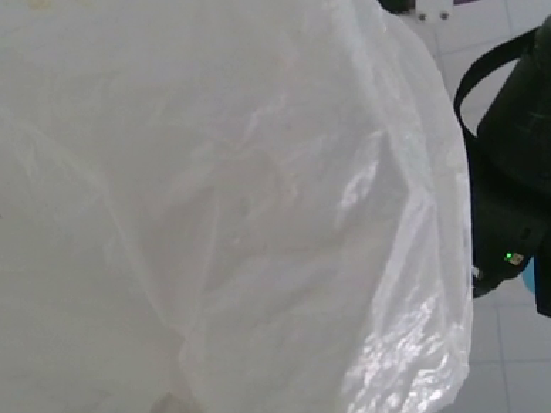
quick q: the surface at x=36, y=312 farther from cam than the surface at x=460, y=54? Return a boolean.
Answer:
false
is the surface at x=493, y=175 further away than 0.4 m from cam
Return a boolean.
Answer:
false
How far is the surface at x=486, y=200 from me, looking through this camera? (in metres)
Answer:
~0.257 m
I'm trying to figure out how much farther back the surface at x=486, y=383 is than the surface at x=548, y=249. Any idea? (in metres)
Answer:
~0.523 m
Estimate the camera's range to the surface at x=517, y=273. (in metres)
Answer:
~0.273 m
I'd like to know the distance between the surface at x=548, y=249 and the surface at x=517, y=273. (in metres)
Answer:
~0.018 m
